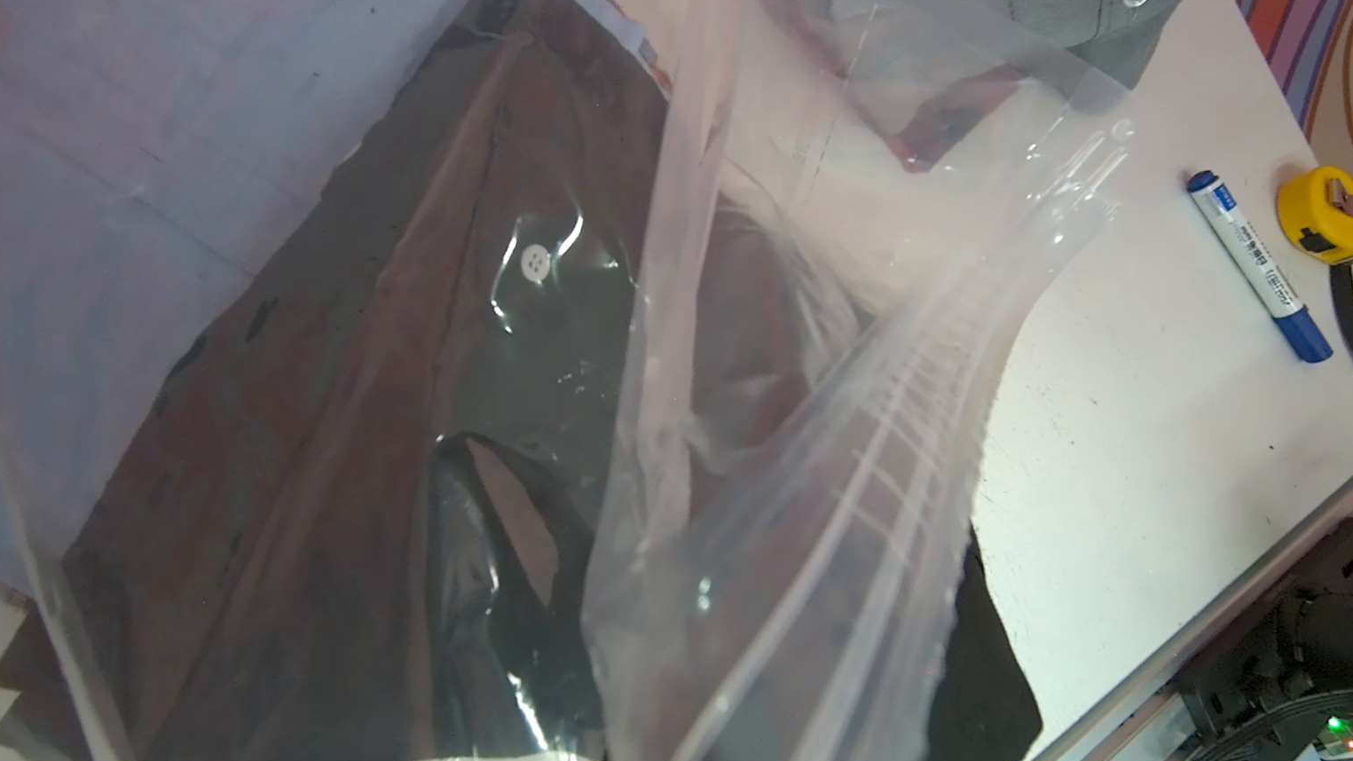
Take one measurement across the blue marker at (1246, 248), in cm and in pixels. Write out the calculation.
Real span ≈ 14.7 cm
Opposite edges: (1196, 174), (1321, 360)
Span in pixels = sqrt((1321 - 1196)^2 + (360 - 174)^2) = 224 px
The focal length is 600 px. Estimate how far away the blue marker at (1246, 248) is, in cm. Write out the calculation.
Depth = focal length * real span / span in pixels = 600 * 14.7 / 224 = 39.4 cm
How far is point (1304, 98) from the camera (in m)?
0.50
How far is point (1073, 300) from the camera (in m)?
0.37
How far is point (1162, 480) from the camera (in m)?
0.37
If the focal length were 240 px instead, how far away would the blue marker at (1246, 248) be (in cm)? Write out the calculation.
Depth = focal length * real span / span in pixels = 240 * 14.7 / 224 = 15.8 cm
